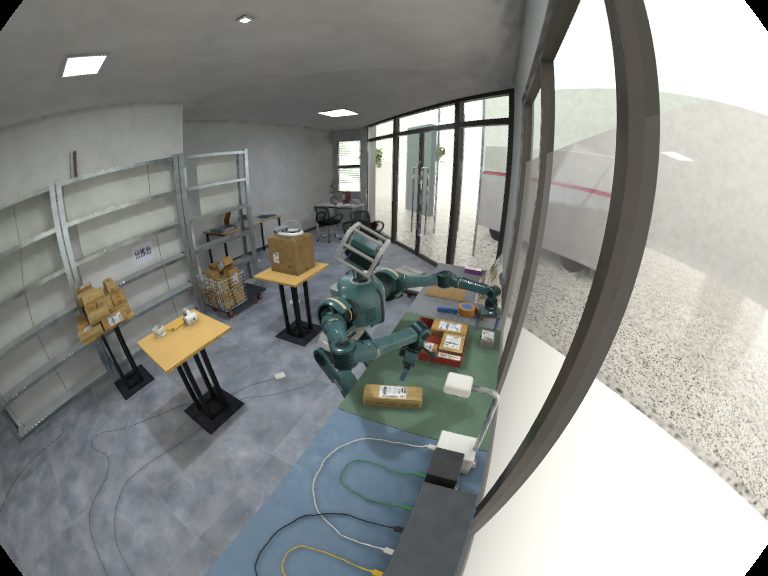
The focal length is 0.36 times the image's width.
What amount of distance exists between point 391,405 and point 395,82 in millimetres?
3370

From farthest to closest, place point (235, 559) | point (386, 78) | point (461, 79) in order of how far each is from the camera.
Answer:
point (386, 78) → point (461, 79) → point (235, 559)

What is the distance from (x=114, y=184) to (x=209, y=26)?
1.966m

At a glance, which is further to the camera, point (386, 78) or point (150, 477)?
point (386, 78)

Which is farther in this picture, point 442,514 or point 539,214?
point 539,214

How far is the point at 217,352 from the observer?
2446 mm

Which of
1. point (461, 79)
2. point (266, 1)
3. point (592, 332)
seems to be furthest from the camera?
point (461, 79)

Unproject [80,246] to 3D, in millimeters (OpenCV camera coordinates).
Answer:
(-3058, -418, 1568)

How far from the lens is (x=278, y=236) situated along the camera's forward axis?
2414 millimetres

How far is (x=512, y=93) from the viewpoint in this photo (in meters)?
2.400

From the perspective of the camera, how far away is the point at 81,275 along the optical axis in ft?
5.230

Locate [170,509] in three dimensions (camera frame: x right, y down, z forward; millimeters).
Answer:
(-1314, 1363, 950)

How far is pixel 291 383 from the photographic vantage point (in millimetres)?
2166

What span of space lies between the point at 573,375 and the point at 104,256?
11.776 feet

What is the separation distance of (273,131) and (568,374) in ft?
20.931

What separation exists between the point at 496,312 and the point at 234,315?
10.017 feet

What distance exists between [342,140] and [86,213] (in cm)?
663.5

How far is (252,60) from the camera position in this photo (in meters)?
1.678

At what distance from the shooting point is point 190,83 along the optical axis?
70.17 inches

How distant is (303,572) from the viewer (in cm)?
43.9

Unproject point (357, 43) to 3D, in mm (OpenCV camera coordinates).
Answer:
(-213, -1965, 1621)

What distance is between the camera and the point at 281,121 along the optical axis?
4862mm

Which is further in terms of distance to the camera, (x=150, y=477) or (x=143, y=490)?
(x=150, y=477)
